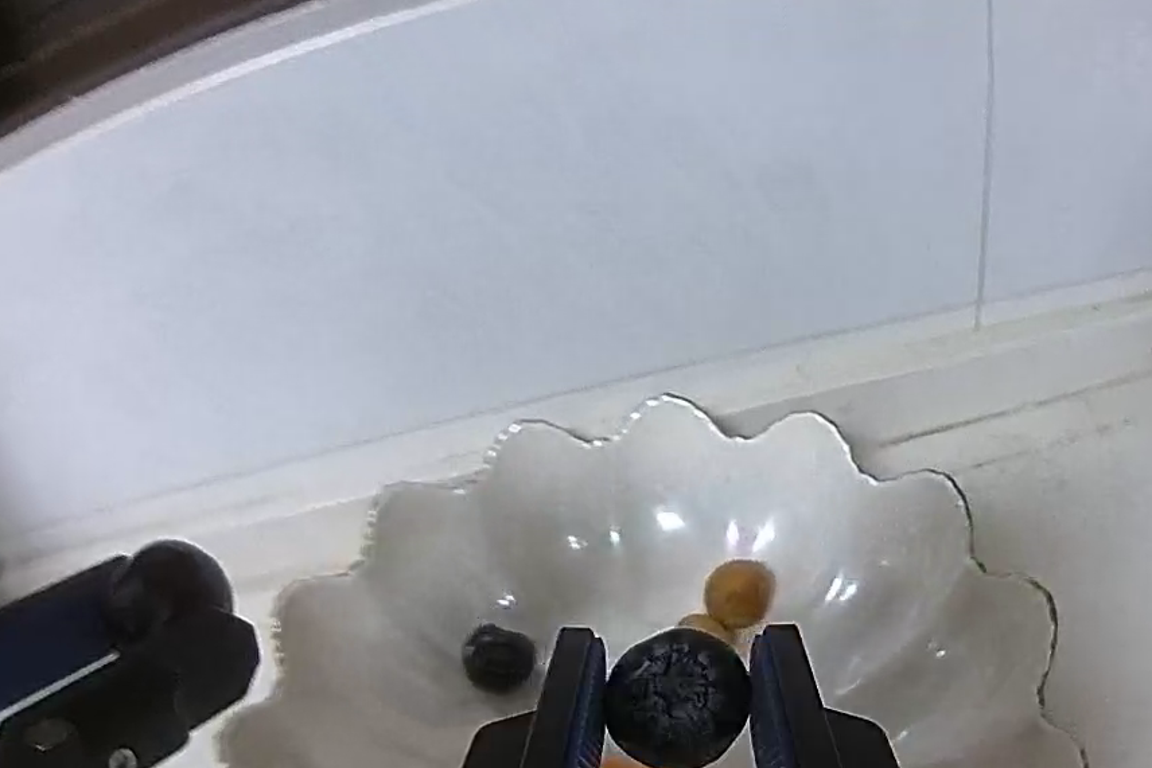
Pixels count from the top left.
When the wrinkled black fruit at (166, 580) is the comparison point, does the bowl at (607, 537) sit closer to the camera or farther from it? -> Farther.
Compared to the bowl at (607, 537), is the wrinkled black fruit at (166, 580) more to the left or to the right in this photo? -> Left.
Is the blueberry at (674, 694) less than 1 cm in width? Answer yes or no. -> No.
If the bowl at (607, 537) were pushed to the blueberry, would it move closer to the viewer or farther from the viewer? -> Closer.
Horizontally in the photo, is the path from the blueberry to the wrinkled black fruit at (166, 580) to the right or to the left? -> Left.
